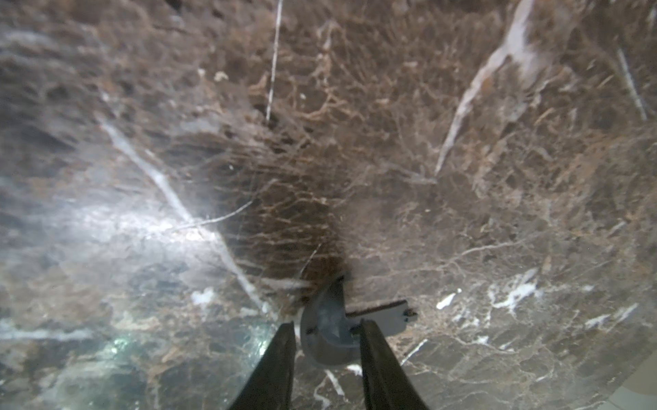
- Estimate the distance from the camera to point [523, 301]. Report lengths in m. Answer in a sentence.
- Point [523, 301] lies at roughly 0.133 metres from the camera.
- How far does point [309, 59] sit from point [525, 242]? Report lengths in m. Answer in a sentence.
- The straight-line distance between point [525, 242] and point [309, 59] is 0.128 metres.
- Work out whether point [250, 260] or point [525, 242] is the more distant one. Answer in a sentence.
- For point [250, 260] versus point [525, 242], the deeper object is point [525, 242].
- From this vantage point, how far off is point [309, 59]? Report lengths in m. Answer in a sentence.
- The camera depth at point [309, 59] is 0.066 metres.
